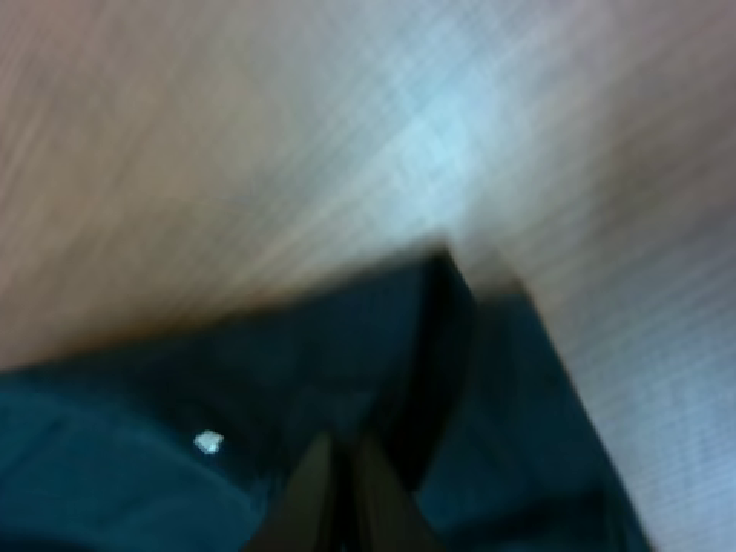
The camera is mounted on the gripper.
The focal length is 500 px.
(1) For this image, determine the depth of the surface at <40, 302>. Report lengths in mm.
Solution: I'd estimate 224 mm.
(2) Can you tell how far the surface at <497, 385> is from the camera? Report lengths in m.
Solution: About 0.166 m from the camera.
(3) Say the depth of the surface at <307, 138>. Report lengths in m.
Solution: Approximately 0.166 m.
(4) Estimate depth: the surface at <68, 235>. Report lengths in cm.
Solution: 20.9 cm or so.
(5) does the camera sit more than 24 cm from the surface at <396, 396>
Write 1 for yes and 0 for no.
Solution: 0
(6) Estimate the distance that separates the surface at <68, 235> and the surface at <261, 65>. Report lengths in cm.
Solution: Roughly 11.7 cm in a straight line.
